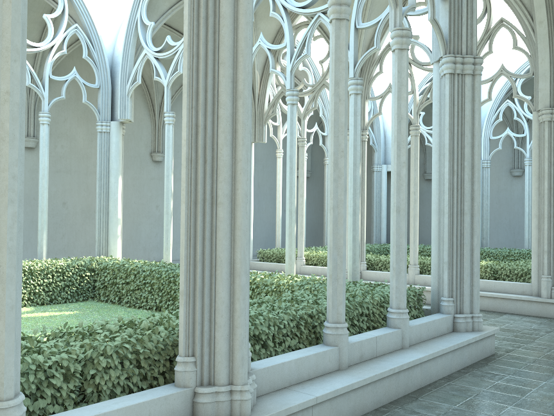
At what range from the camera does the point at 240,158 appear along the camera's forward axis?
13.9ft

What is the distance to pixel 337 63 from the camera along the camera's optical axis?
224 inches

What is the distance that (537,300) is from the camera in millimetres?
11215

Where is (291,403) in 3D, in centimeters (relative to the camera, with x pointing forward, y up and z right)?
(452, -155, 12)

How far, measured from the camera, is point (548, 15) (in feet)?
36.8

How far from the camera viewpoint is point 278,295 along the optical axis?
8579 millimetres

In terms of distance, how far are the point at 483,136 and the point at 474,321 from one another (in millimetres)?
14532

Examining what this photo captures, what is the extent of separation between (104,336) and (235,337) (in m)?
1.06

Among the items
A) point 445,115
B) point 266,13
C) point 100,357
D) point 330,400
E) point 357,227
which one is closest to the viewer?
point 100,357

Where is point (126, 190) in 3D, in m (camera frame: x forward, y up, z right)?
(18.68, 0.58, -4.99)

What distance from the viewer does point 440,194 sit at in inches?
313

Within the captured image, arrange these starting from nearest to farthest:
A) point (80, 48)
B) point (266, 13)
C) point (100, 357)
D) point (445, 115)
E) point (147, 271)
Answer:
1. point (100, 357)
2. point (445, 115)
3. point (147, 271)
4. point (266, 13)
5. point (80, 48)

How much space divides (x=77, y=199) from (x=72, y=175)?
765 millimetres

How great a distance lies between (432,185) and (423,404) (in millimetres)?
3400

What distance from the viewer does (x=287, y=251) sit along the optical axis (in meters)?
9.79

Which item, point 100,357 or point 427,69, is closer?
point 100,357

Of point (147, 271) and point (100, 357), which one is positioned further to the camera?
point (147, 271)

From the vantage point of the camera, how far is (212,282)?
4218 millimetres

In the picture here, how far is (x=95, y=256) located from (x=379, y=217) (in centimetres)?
1278

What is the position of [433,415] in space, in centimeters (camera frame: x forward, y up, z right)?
(537, -195, 147)

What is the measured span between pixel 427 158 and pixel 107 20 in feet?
55.1

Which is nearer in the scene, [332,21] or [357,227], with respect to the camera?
[332,21]

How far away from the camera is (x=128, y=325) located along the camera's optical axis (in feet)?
16.1
